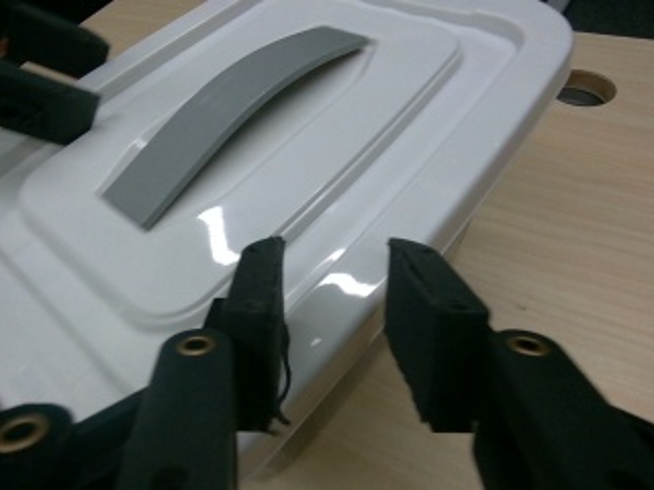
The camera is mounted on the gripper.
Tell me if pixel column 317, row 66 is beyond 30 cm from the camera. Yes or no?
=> No
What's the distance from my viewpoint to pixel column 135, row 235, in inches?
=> About 5.6 in
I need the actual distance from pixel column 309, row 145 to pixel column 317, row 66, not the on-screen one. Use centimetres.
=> About 4.7 cm
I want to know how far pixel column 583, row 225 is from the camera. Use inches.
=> About 11.4 in
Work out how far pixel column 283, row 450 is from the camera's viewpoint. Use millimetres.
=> About 221 mm
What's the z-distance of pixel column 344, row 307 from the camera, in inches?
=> About 4.1 in
